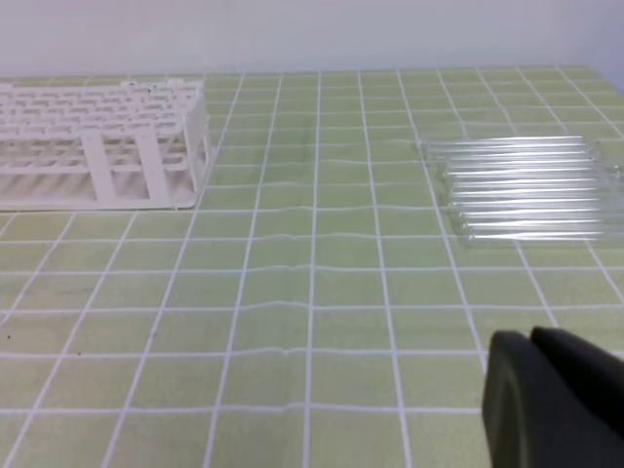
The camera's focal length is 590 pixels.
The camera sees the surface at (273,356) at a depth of 33.0 centimeters.
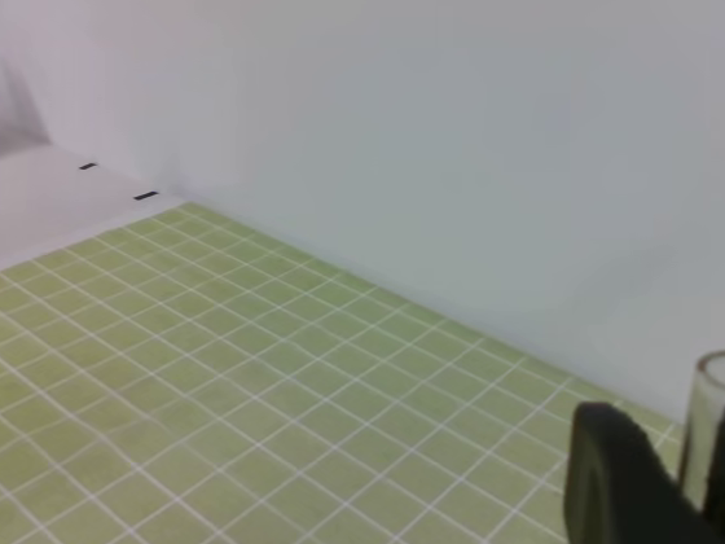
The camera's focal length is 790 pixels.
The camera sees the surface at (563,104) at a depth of 64.0 centimeters.
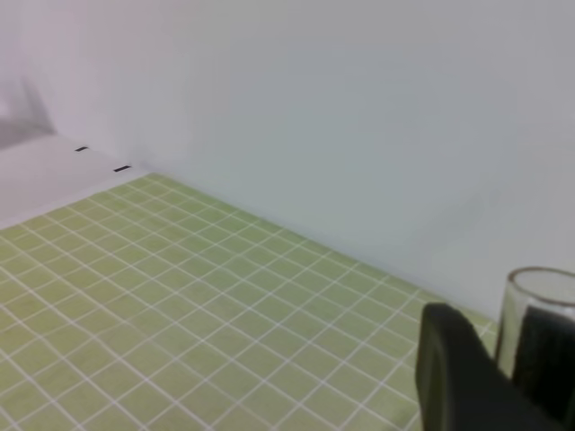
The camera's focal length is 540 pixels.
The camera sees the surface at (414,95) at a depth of 63.2 centimeters.
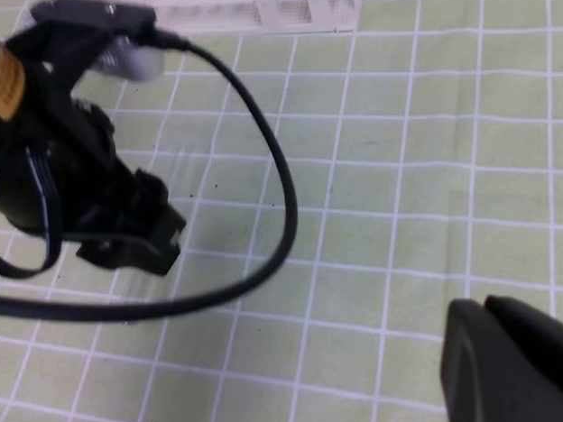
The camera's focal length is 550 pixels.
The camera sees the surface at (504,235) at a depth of 34.4 centimeters.
